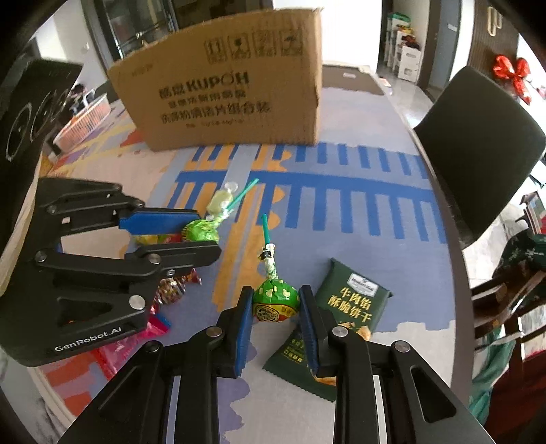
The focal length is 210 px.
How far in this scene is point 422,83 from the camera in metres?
1.931

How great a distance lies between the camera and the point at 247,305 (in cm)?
9.7

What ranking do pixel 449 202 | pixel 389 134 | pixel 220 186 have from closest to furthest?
1. pixel 220 186
2. pixel 389 134
3. pixel 449 202

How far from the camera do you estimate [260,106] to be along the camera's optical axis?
17.6 cm

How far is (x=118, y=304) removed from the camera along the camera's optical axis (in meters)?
0.061

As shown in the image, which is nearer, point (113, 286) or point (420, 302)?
point (113, 286)

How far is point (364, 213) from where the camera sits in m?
0.168

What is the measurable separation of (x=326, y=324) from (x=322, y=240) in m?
0.085

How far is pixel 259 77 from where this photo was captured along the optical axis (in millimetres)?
145

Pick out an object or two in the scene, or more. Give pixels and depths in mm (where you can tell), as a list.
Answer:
- dark green biscuit packet (345, 307): 124 mm
- black chair (478, 150)
- basket (85, 119)

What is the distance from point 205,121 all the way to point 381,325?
0.829 feet

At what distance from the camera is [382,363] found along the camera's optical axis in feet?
0.205

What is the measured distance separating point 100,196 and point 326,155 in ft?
0.683

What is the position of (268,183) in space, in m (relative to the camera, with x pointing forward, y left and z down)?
(0.194, 0.007, -0.048)

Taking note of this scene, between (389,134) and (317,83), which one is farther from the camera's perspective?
(389,134)

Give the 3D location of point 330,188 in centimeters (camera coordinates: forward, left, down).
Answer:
(18.4, -4.9, -4.3)

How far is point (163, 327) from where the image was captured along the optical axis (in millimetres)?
131

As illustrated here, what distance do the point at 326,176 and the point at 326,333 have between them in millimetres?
153
